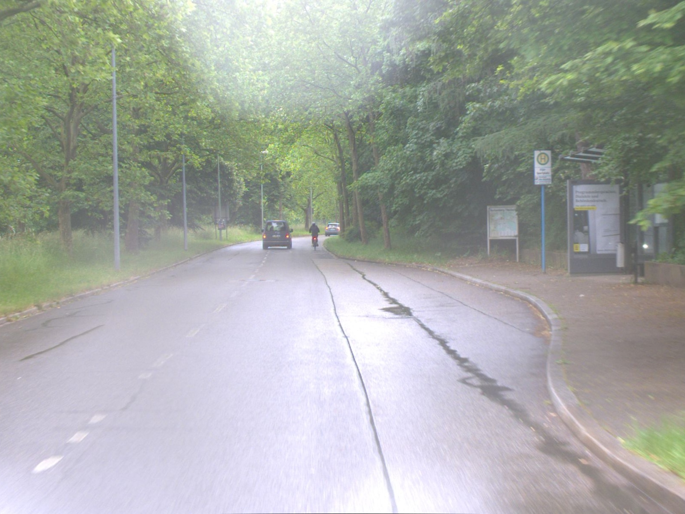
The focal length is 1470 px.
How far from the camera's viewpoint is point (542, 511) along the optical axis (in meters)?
8.10

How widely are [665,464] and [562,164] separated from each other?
30.6 metres

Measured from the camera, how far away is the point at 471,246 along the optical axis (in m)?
54.8

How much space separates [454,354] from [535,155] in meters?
26.0

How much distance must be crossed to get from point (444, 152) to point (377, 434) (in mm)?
40301

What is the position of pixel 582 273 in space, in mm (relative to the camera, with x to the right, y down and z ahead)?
(5958, 419, 36429)

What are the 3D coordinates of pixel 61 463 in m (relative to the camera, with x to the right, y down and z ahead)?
(-1.85, 1.35, 9.66)

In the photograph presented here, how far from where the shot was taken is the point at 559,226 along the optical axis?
1709 inches

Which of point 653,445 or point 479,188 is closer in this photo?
point 653,445

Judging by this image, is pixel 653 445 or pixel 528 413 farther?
pixel 528 413

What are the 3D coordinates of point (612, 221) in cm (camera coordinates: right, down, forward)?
(668, -88, 3642)

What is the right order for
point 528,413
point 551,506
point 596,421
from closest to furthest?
point 551,506
point 596,421
point 528,413

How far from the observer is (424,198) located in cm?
5972

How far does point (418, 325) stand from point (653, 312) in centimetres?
366

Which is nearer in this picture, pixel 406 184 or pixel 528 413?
pixel 528 413

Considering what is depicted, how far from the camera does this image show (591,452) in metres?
10.2

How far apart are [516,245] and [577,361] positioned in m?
35.7

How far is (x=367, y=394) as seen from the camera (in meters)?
14.1

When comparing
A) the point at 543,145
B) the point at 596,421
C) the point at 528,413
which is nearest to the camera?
the point at 596,421

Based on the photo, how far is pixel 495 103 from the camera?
4299 cm

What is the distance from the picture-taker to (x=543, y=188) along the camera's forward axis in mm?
43020

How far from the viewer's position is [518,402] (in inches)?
521

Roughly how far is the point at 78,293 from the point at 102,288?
3561 mm
